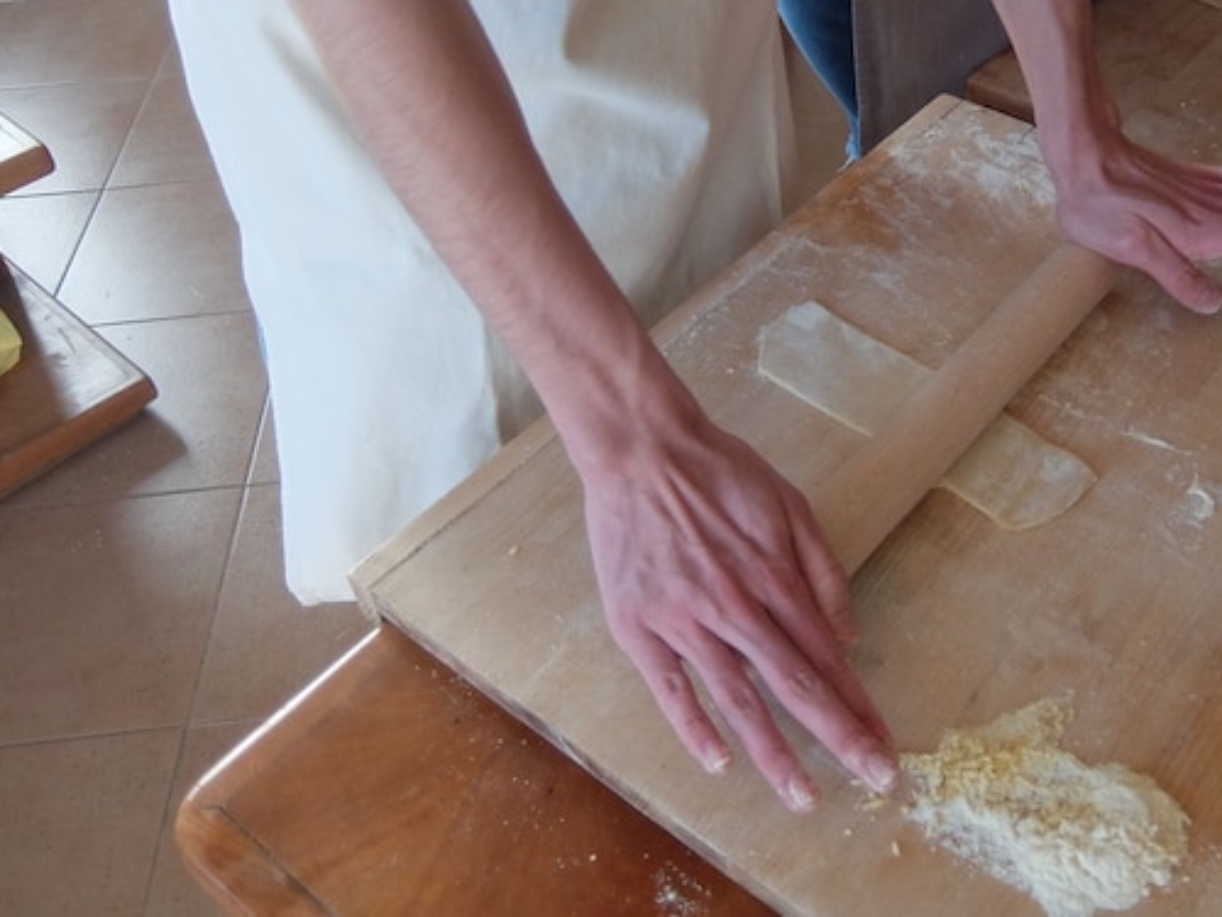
The span of the wooden rolling pin at [959, 402] from edge to edge is 0.04 m.
From the lens, the wooden rolling pin at [959, 402] is about 1.04 m away.
